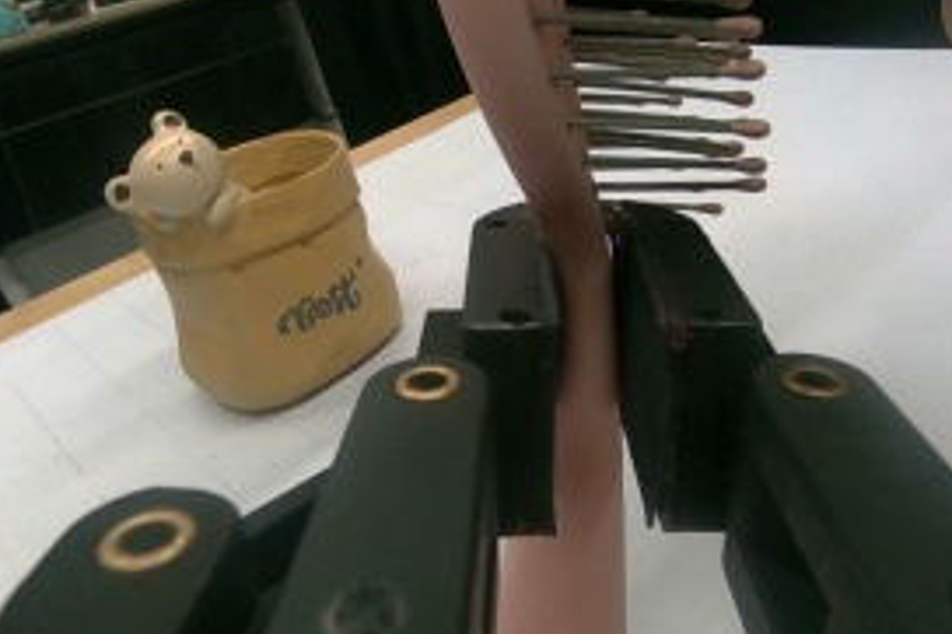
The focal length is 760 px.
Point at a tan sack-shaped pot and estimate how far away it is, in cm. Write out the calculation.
Pixel: (274, 271)
Opposite edges: (212, 141), (321, 384)
Apparent size = sqrt((321 - 212)^2 + (384 - 141)^2) = 266 px
Real size: about 9.0 cm
Depth = focal length * real size / apparent size = 760 * 9.0 / 266 = 25.7 cm
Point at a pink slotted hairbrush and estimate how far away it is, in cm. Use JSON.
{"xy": [572, 64], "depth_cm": 9.2}
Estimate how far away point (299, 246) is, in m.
0.253
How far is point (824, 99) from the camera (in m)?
0.424
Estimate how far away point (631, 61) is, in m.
0.098
